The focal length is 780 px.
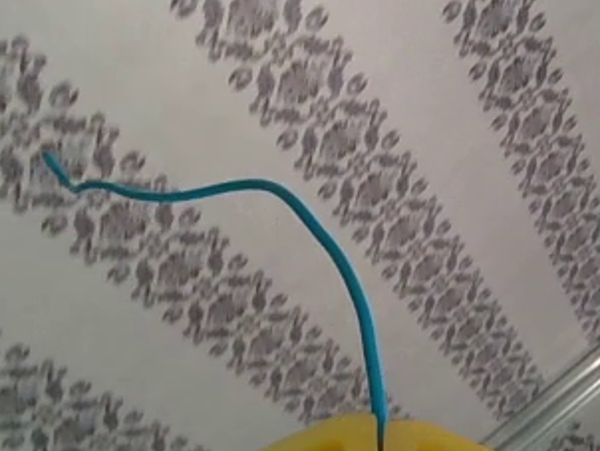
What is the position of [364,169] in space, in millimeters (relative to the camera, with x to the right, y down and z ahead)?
(46, -39, 543)

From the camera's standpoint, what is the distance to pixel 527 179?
637mm

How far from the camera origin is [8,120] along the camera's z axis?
40.7 cm

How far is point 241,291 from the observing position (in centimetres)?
56.2

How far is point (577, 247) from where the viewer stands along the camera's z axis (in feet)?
2.419

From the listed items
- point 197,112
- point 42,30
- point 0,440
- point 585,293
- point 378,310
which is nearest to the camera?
point 42,30

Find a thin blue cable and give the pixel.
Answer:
(332, 253)

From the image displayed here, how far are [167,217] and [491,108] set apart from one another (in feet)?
0.813

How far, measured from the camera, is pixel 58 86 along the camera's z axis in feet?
1.333

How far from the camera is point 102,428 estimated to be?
583mm

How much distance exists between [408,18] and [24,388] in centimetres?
33.9

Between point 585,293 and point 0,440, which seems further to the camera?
point 585,293

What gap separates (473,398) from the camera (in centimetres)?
82.2

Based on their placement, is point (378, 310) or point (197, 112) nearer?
point (197, 112)

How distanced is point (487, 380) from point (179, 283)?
1.353ft

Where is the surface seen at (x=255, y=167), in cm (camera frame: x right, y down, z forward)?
(-2.7, -3.7, 49.8)

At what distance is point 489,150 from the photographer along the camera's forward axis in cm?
59.3

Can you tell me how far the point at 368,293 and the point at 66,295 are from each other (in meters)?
0.239
